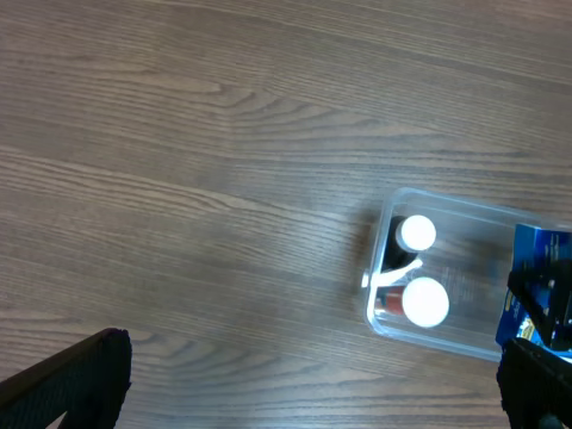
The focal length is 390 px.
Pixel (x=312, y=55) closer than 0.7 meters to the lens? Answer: yes
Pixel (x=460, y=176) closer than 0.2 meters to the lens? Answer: no
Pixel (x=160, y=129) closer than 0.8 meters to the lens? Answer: yes
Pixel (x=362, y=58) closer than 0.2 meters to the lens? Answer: no
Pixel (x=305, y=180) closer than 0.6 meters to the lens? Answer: yes
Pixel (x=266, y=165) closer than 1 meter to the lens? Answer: yes
